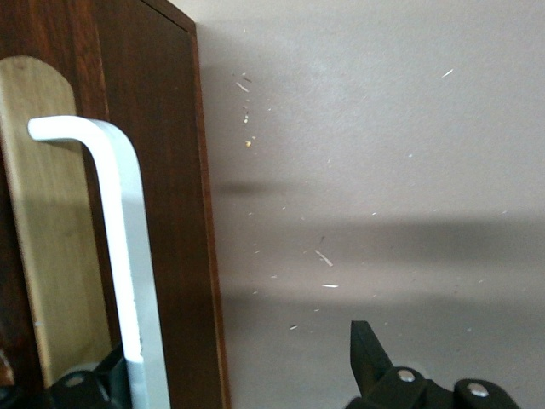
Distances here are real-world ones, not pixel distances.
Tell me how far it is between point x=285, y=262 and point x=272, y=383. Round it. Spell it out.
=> Eleven centimetres.
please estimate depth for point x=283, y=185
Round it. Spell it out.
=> Twenty-five centimetres.
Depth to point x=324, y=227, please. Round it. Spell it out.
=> Twenty-five centimetres.
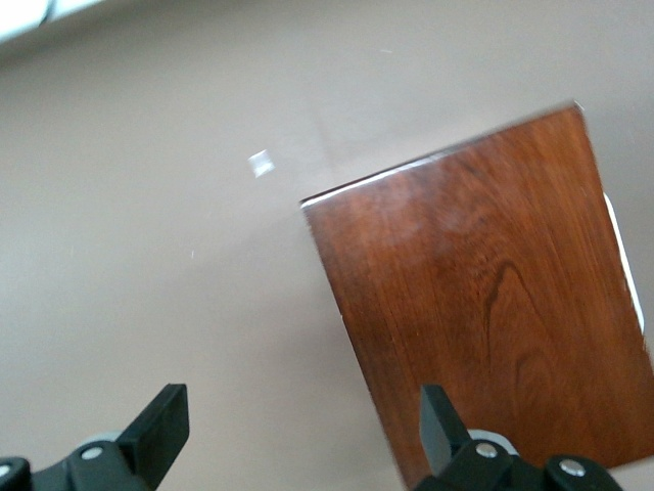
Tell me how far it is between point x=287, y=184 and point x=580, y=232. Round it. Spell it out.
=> Thirty-six centimetres.
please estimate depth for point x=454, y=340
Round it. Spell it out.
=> Thirty-seven centimetres.
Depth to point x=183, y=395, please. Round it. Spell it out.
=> Fifteen centimetres.
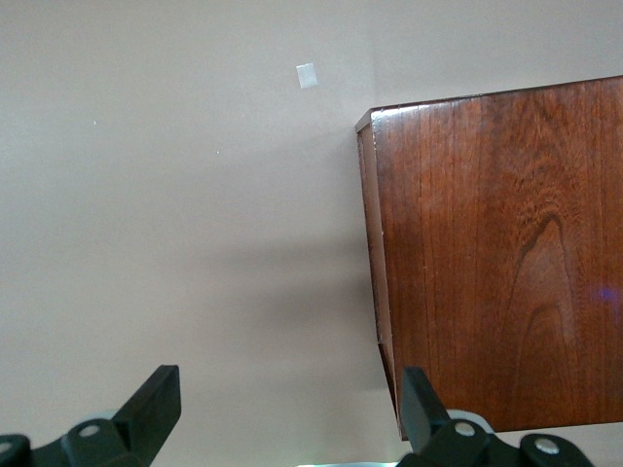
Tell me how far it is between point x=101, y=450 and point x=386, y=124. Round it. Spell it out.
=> Thirty-one centimetres.
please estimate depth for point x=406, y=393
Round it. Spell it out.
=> Fourteen centimetres.
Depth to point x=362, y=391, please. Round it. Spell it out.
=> Sixty-two centimetres.
